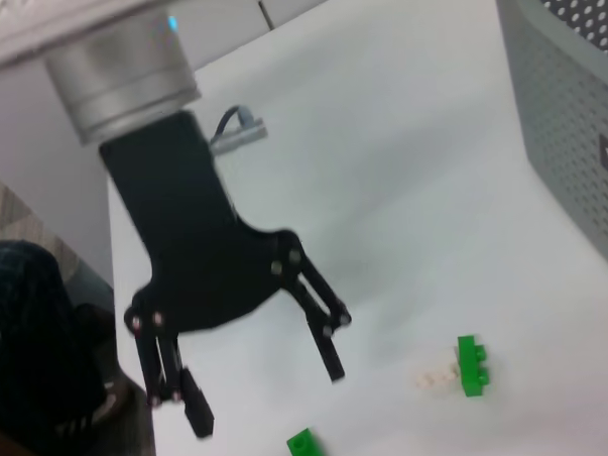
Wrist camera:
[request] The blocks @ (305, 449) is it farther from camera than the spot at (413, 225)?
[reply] No.
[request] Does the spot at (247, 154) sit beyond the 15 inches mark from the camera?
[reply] Yes.
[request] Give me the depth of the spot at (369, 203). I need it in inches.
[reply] ~19.0 inches.
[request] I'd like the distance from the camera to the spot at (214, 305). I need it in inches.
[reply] ~11.2 inches.
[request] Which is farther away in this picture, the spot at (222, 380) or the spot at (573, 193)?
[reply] The spot at (222, 380).
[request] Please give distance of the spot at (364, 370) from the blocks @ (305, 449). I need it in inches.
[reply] ~2.4 inches.
